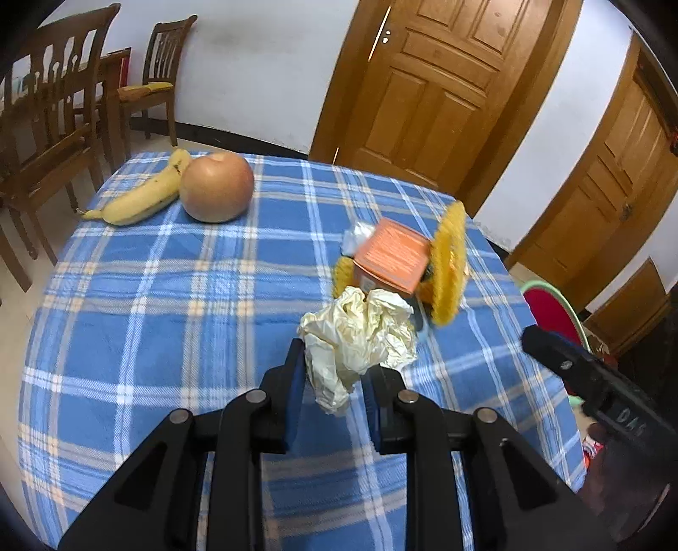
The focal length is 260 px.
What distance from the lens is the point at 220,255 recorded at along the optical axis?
0.205m

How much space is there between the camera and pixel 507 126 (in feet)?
3.042

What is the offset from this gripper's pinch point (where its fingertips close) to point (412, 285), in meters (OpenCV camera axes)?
(0.050, -0.032, 0.034)

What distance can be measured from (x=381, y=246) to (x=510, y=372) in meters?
0.194

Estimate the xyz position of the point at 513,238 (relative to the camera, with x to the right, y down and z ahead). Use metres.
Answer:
(1.062, -0.251, 1.284)

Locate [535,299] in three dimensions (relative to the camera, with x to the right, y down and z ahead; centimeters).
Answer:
(38.8, 3.6, 39.8)

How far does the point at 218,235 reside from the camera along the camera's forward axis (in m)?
0.217

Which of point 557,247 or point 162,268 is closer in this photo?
point 162,268

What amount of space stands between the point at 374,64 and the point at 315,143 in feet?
1.936

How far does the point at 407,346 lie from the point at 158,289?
0.178 m

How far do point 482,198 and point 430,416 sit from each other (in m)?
1.437

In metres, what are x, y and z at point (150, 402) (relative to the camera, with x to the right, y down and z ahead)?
(-0.114, 0.075, 0.118)

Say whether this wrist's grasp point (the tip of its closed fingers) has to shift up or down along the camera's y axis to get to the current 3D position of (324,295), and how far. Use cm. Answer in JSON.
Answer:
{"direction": "up", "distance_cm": 2.3}

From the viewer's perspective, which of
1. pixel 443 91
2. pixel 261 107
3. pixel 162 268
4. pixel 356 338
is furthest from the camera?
pixel 261 107

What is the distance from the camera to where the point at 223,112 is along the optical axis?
1.238m

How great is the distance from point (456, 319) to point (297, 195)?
22.3 cm

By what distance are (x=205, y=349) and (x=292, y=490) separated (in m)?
0.105

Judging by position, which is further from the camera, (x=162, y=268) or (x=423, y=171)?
(x=423, y=171)

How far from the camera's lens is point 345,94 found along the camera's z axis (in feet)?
3.508

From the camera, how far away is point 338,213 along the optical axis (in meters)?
0.292

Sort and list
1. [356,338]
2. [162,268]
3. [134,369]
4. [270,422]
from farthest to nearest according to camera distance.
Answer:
[162,268] → [134,369] → [356,338] → [270,422]

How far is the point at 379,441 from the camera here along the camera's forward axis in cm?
6.4

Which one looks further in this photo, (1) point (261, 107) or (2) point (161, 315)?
(1) point (261, 107)

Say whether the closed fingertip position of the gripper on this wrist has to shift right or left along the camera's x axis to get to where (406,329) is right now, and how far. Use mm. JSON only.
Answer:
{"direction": "right", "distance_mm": 33}

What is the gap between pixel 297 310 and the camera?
193 mm

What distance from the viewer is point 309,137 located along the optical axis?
1266mm

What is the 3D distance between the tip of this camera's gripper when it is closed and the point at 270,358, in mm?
57
